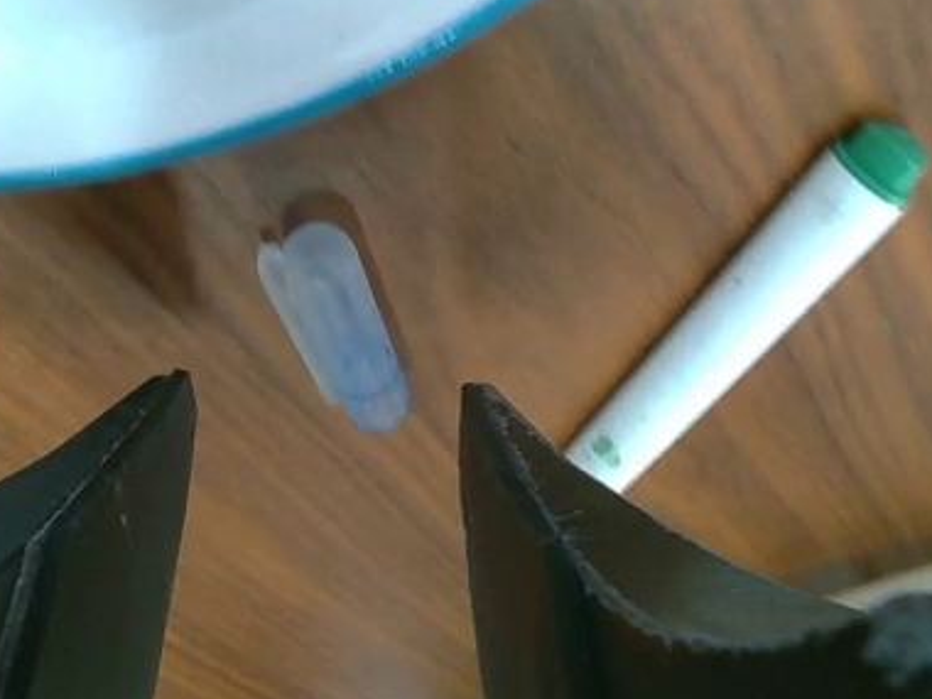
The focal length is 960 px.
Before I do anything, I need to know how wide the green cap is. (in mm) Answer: 12 mm.
